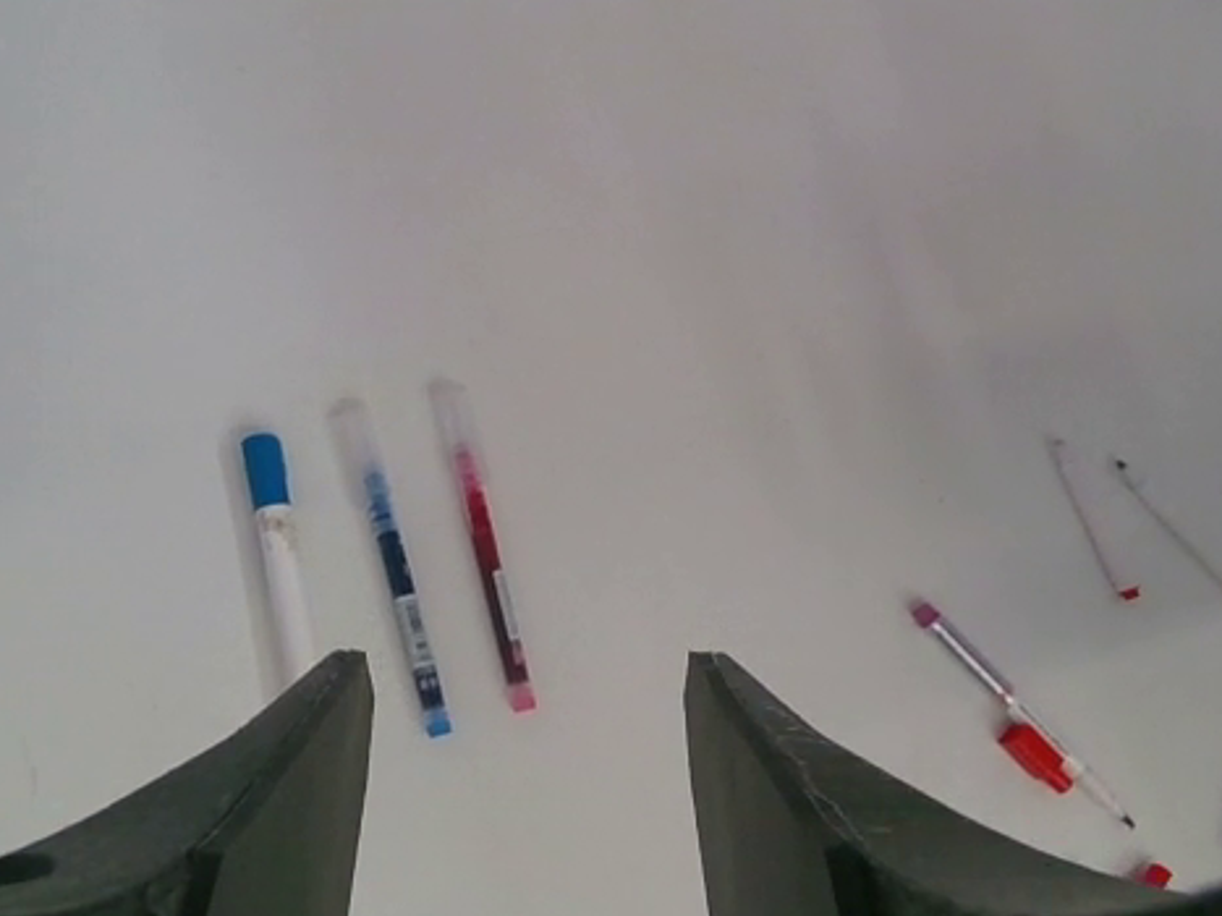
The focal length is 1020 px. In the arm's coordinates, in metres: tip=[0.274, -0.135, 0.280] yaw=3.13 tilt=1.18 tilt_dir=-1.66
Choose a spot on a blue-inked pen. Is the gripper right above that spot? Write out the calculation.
Blue-inked pen: pixel (351, 417)
Going straight down, the gripper lands at: (402, 795)
Offset right in the image ≈ -0.026 m
Offset up in the image ≈ 0.158 m
Image right, in the arm's axes = (cos(yaw), sin(yaw)) = (cos(3.13), sin(3.13)) = (-1.000, 0.012)
Image up, in the arm's axes = (-sin(yaw), cos(yaw)) = (-0.012, -1.000)
Move = offset right * image right + offset up * image up = -0.026 * (-1.000, 0.012) + 0.158 * (-0.012, -1.000) = (0.024, -0.158) m
Target = tip + move = (0.274, -0.135) + (0.024, -0.158) = (0.298, -0.293) m
Length of the move = sqrt(0.024^2 + (-0.158)^2) = 0.160 m
Lined up (within 0.02 m)? 0.160 >= 0.02, so no
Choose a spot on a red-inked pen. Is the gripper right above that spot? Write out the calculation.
Red-inked pen: pixel (451, 396)
Going straight down, the gripper lands at: (402, 795)
Offset right in the image ≈ 0.016 m
Offset up in the image ≈ 0.170 m
Image right, in the arm's axes = (cos(yaw), sin(yaw)) = (cos(3.13), sin(3.13)) = (-1.000, 0.012)
Image up, in the arm's axes = (-sin(yaw), cos(yaw)) = (-0.012, -1.000)
Move = offset right * image right + offset up * image up = 0.016 * (-1.000, 0.012) + 0.170 * (-0.012, -1.000) = (-0.018, -0.170) m
Target = tip + move = (0.274, -0.135) + (-0.018, -0.170) = (0.256, -0.305) m
Length of the move = sqrt((-0.018)^2 + (-0.170)^2) = 0.171 m
Lined up (within 0.02 m)? 0.171 >= 0.02, so no
